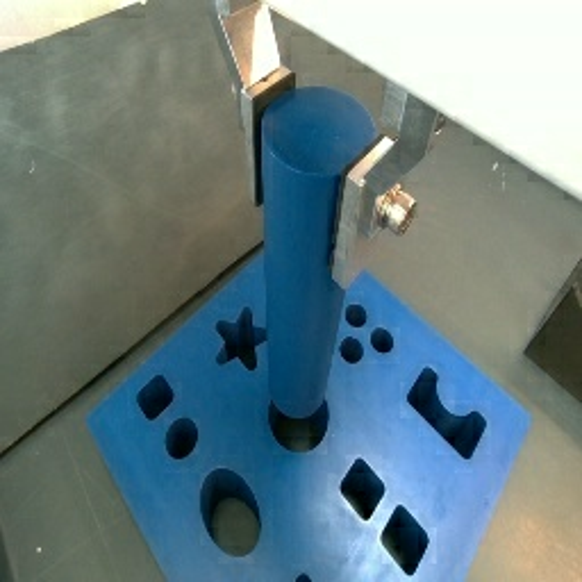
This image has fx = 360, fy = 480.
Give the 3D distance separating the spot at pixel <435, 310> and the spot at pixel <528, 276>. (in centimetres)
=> around 11.9 cm
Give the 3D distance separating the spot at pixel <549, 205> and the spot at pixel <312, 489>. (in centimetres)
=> around 42.3 cm
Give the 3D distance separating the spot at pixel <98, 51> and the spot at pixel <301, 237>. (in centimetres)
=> around 27.5 cm
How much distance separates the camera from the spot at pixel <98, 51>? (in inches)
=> around 11.9 in
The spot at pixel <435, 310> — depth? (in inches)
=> around 14.4 in
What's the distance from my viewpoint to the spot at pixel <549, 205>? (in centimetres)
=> around 44.6 cm
